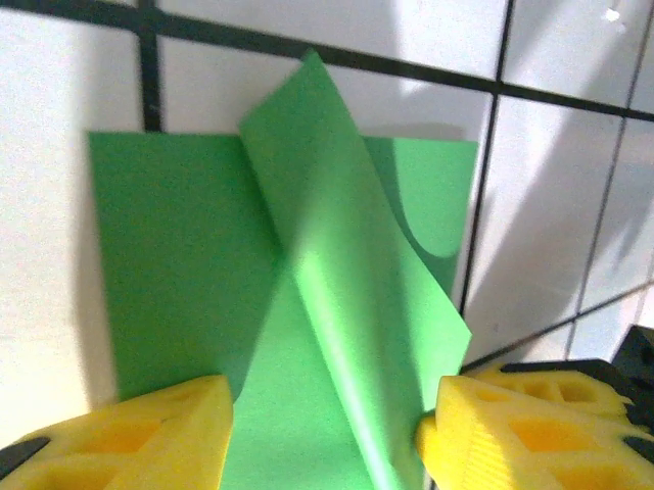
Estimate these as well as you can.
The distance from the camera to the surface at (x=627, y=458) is 0.059 metres.
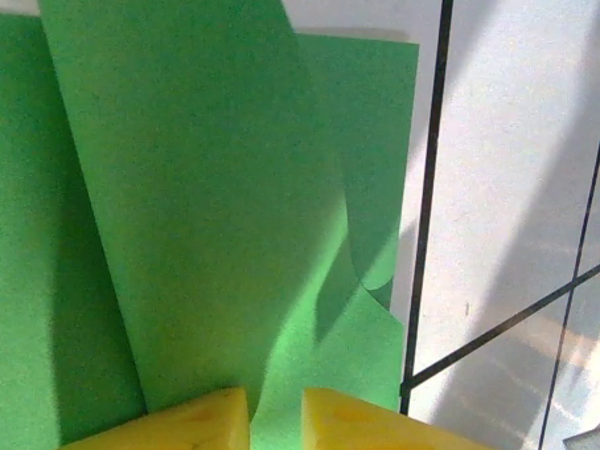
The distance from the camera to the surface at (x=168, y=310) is 0.075 metres.
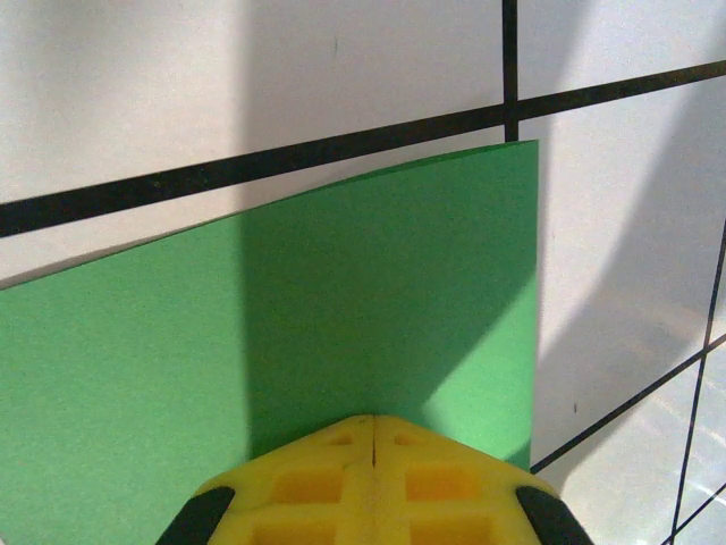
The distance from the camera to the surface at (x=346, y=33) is 0.069 metres.
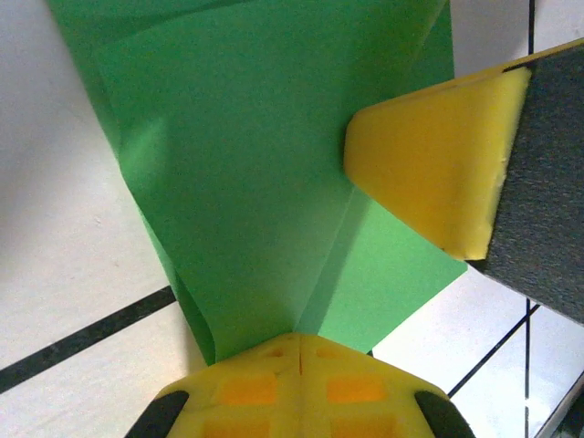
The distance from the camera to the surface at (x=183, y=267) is 0.073 metres.
